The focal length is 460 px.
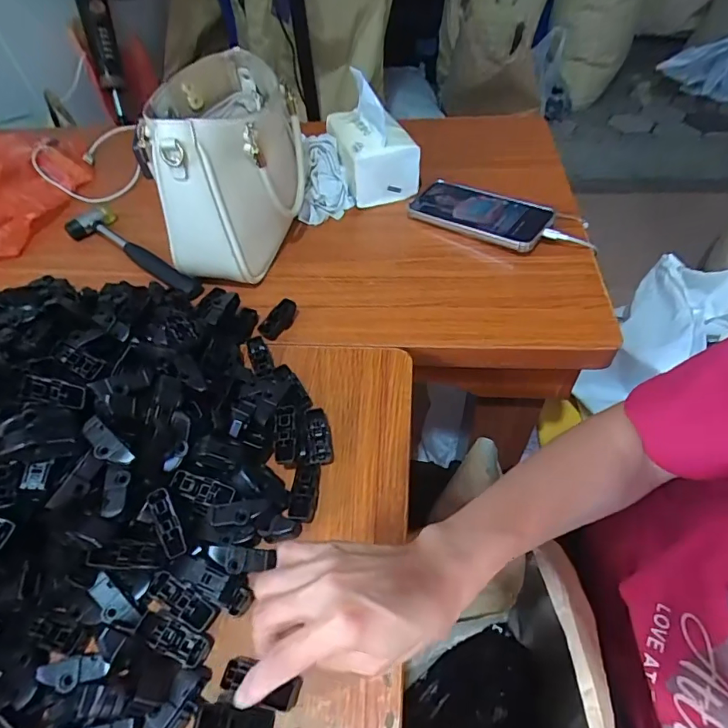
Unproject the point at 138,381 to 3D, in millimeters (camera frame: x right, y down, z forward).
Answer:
(-175, 14, 359)

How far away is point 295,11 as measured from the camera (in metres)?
1.121

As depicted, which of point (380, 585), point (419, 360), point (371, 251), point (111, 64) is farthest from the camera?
point (111, 64)

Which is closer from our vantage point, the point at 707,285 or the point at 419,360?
the point at 419,360

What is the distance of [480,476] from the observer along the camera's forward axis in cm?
48.3

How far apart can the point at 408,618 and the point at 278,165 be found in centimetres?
43.9

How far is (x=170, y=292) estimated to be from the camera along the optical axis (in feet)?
1.659

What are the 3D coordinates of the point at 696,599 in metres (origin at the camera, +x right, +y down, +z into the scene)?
(0.225, 0.159, 0.314)

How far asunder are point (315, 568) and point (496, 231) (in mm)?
418

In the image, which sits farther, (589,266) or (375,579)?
(589,266)

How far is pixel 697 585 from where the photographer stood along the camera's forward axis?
0.317 m

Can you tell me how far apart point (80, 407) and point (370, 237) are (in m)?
0.368

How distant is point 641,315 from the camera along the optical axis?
2.038 ft

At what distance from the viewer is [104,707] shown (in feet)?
0.855

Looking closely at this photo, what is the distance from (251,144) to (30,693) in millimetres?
453

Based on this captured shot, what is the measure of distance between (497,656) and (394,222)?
554 mm

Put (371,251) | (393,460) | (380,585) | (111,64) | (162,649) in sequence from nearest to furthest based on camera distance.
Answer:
(380,585), (162,649), (393,460), (371,251), (111,64)

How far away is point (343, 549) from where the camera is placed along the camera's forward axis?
28.8 centimetres

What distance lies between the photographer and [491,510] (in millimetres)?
319

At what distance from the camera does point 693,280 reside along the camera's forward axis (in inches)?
27.07

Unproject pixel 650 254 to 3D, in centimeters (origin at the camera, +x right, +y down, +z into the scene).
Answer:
(95.5, -36.6, 154.4)

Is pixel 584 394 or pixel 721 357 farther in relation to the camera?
pixel 584 394

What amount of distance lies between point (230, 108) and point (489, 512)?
519 millimetres
